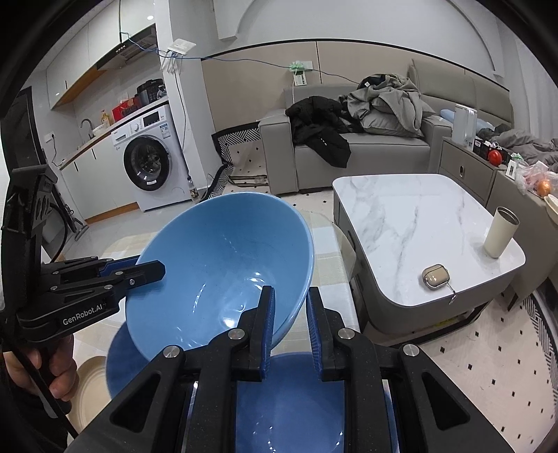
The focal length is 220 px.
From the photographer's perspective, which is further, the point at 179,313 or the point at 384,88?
the point at 384,88

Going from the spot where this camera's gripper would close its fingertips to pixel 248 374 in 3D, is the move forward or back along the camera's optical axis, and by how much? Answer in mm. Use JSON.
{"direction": "back", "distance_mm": 63}

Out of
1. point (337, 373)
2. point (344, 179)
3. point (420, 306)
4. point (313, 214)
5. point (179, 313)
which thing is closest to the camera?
point (337, 373)

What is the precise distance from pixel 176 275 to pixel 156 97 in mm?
2138

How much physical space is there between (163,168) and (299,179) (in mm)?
1158

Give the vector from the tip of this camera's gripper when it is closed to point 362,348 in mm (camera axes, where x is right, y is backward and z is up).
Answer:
(27, 59, -4)

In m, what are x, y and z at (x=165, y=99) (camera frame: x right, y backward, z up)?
(-0.995, -1.223, 1.138)

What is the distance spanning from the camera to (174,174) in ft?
5.307

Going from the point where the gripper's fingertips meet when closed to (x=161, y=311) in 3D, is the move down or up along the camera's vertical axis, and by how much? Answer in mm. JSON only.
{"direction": "down", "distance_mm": 32}

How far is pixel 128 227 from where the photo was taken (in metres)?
1.617

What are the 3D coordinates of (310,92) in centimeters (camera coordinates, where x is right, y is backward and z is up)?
(20.0, -163.1, 138.0)

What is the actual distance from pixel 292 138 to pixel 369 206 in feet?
2.928

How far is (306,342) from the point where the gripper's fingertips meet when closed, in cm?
20.8

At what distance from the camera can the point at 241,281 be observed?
0.224 meters

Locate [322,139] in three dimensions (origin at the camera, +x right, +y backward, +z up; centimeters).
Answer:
(22.2, -131.1, 68.1)

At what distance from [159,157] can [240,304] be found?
71.74 inches

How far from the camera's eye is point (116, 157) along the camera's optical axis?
144.0 cm

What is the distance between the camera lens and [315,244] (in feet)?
1.499

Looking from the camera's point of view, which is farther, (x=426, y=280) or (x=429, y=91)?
(x=429, y=91)

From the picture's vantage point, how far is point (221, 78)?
1577 millimetres

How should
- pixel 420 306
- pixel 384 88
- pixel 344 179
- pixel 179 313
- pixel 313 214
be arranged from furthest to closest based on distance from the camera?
pixel 384 88, pixel 344 179, pixel 313 214, pixel 420 306, pixel 179 313

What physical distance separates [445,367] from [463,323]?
0.220 meters

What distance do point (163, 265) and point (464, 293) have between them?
2.063ft

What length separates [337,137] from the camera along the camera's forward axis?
1.310 metres

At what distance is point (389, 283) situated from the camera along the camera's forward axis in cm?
46.5

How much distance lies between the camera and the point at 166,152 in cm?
143.8

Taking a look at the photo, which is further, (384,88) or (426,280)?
(384,88)
